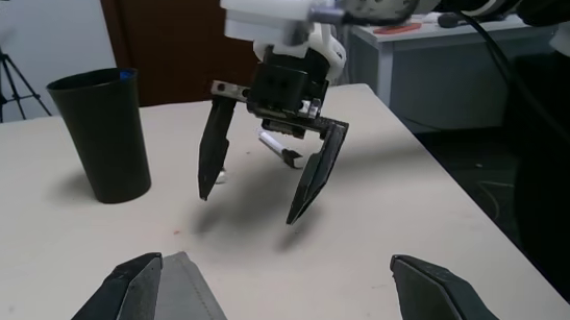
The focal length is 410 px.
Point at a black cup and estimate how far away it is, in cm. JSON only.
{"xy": [96, 102], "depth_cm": 34.5}
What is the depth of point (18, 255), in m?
0.34
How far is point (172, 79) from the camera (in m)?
2.20
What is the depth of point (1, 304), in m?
0.29
